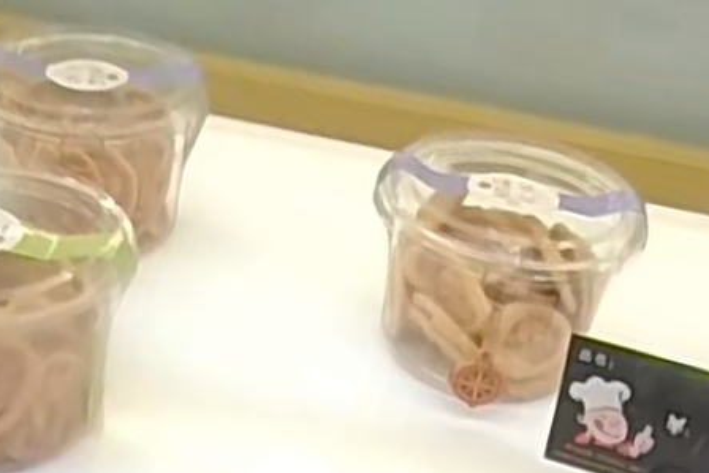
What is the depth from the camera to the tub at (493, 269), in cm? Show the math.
Edge pixels: (374, 205), (645, 205)
Actual size parallel to the image plane ≈ 12.5 cm
Apparent size = 645 - 374 = 271 px
Focal length ≈ 1120 px
Distance = focal length · actual size / apparent size = 1120 · 12.5 / 271 = 51.7 cm
